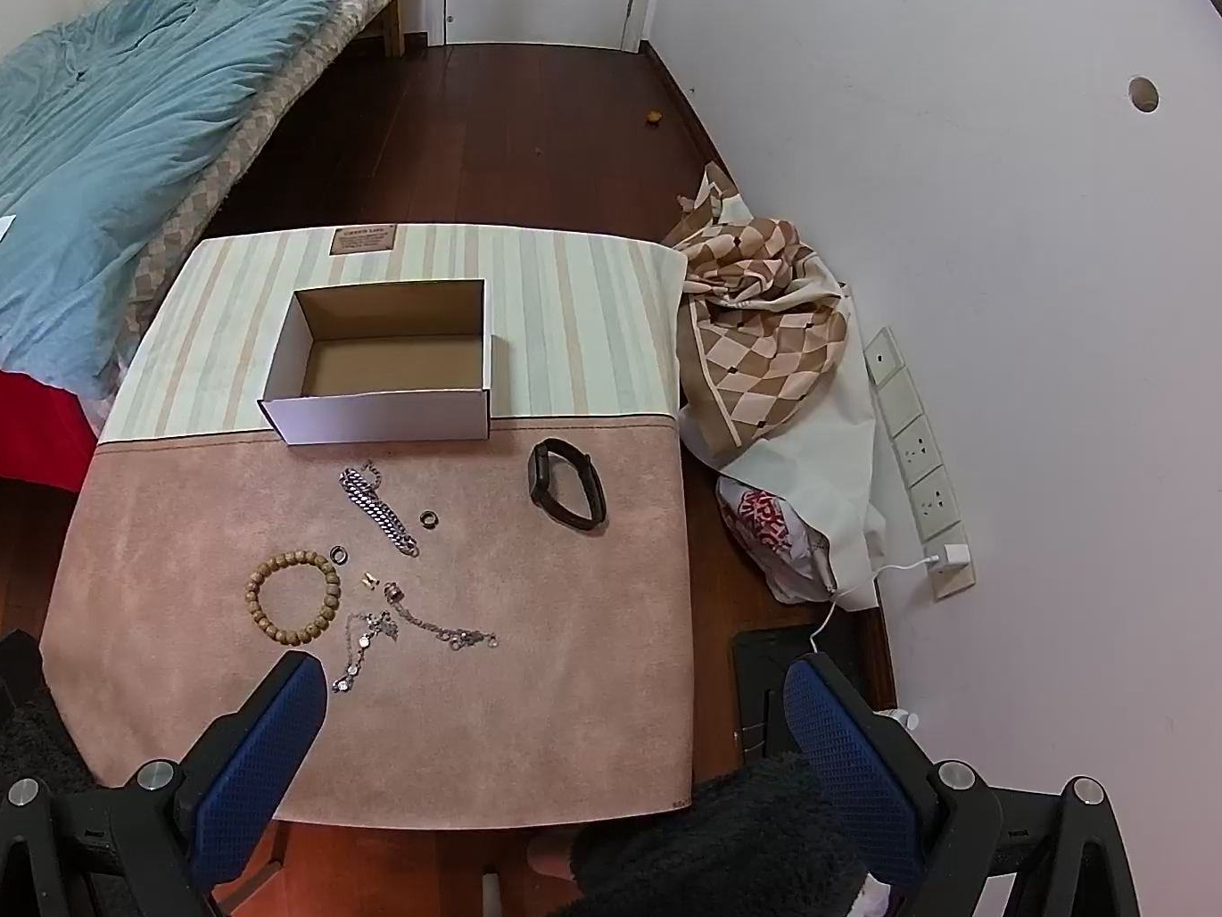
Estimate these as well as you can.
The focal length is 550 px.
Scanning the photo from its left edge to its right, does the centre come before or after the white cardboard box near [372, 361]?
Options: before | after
after
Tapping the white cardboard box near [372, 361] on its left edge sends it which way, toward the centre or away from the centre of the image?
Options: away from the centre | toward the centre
toward the centre
